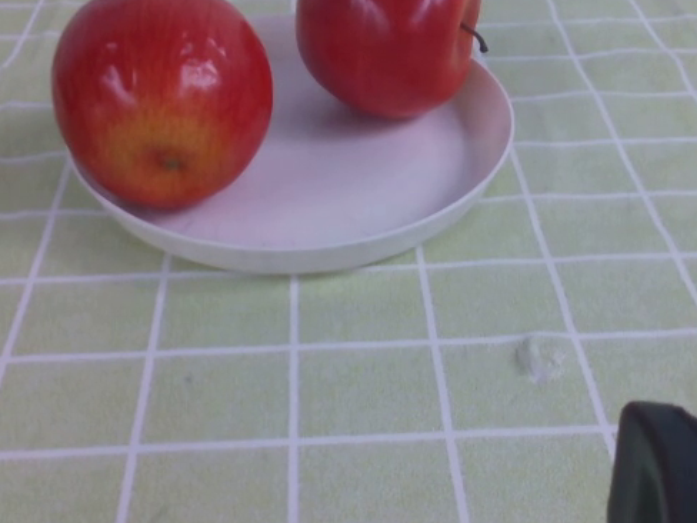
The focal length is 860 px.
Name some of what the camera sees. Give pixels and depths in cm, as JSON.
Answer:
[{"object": "red apples", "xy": [177, 87], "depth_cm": 30.1}, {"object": "white plate", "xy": [336, 203], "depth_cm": 35.6}]

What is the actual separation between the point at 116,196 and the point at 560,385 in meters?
0.184

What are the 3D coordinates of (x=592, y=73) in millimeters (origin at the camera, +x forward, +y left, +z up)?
(439, -123, 95)

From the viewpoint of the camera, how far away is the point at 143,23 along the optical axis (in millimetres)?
301

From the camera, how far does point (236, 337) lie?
0.304 metres

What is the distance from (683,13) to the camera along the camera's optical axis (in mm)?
487

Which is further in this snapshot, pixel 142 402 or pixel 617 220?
pixel 617 220

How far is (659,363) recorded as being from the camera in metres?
0.290

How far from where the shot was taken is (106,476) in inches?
10.29

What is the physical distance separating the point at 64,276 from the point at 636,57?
0.998 ft

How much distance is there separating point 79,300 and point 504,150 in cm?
17.6

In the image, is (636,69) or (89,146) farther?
(636,69)

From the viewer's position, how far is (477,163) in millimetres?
367

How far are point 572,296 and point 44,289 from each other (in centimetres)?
19.5

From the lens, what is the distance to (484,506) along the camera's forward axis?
250mm

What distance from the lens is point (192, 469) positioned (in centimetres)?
26.3

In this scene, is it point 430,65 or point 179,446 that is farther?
point 430,65

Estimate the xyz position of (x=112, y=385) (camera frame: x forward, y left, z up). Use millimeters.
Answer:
(288, 79, -41)
